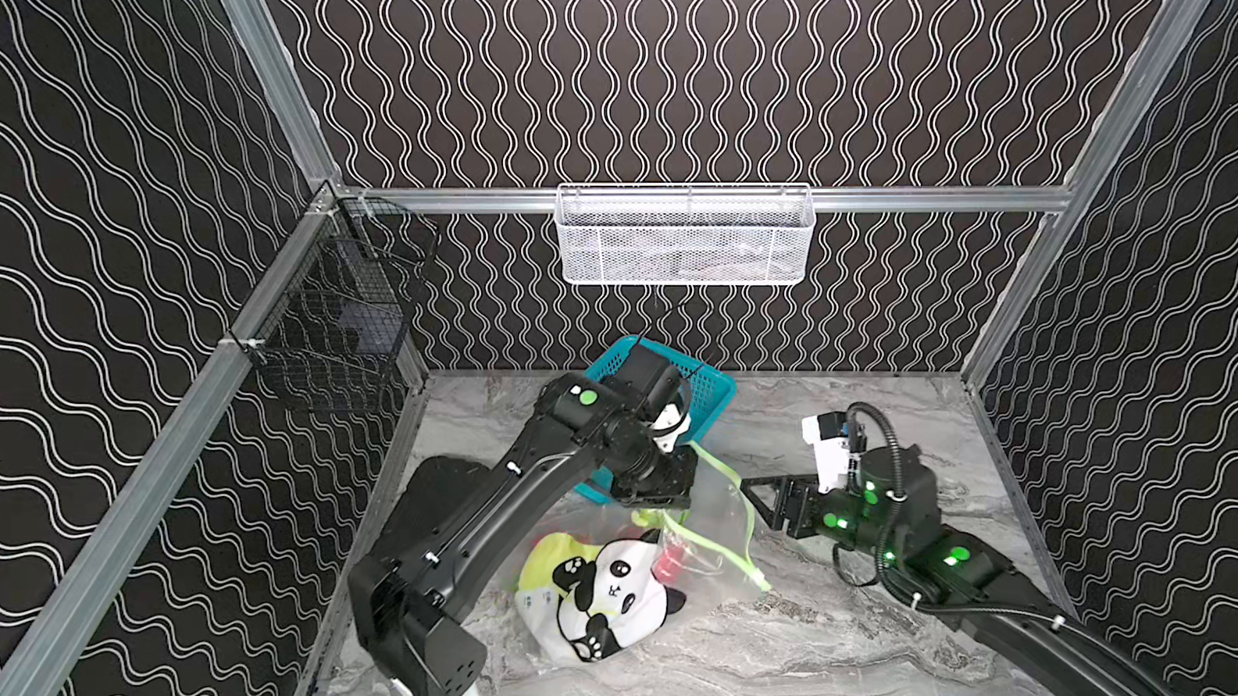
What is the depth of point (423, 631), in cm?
42.3
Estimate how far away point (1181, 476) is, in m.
0.750
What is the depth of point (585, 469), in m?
0.521
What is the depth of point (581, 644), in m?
0.785
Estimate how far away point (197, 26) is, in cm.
69.3
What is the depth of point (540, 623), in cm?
80.3
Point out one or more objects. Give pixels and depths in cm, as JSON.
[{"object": "white wire mesh basket", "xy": [628, 234], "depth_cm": 104.2}, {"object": "black wire mesh basket", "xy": [332, 321], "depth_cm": 96.6}]
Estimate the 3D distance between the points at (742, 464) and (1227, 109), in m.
0.791
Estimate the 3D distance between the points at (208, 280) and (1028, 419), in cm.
129.1
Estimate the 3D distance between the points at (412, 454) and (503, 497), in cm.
73.0
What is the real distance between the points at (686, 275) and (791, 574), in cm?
51.2
